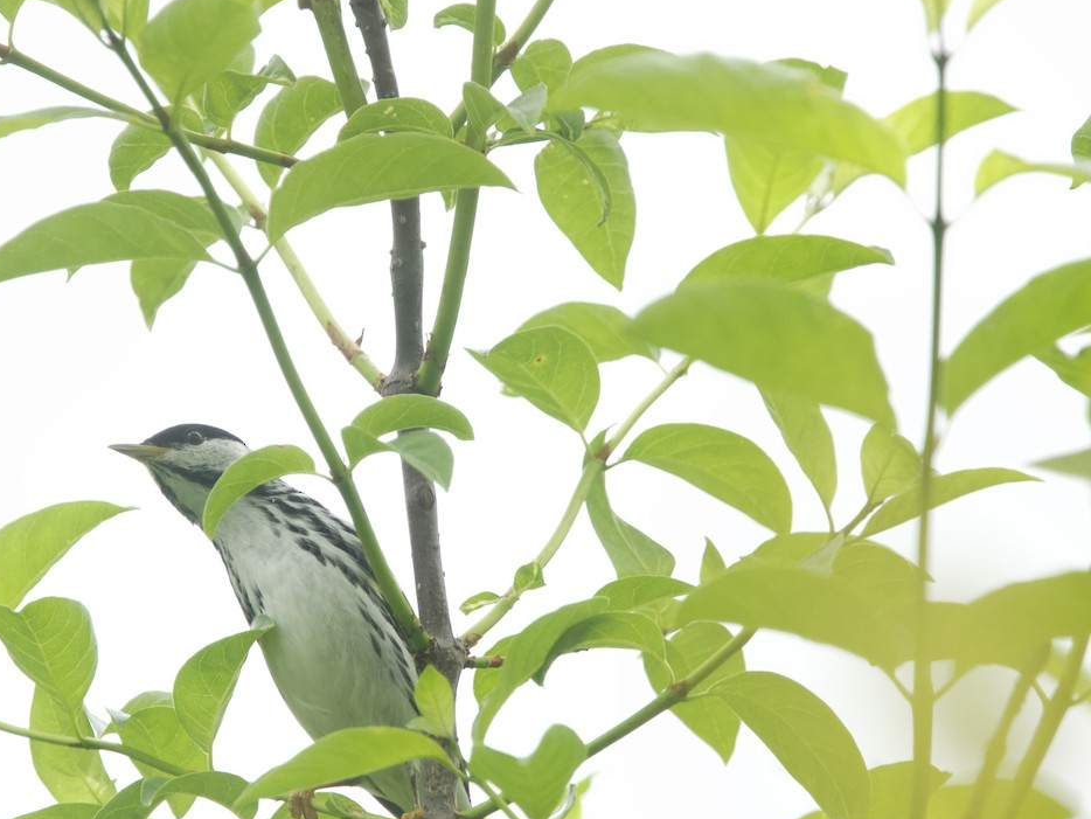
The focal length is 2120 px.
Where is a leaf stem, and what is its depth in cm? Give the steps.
Location: (575, 500)
Edge pixels: (468, 646), (687, 358)
Apparent size = √((687 − 468)² + (646 − 358)²) = 362 px
Real size ≈ 8.4 cm
Depth = focal length × real size ÷ apparent size = 2120 × 8.4 ÷ 362 = 49.2 cm
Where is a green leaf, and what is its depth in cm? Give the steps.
Location: (734, 103)
Edge pixels: (571, 70), (900, 143)
Apparent size = √((900 − 571)² + (143 − 70)²) = 337 px
Real size ≈ 5.3 cm
Depth = focal length × real size ÷ apparent size = 2120 × 5.3 ÷ 337 = 33.3 cm
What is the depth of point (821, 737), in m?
0.424
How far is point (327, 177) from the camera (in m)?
0.407
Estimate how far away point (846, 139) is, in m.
0.337
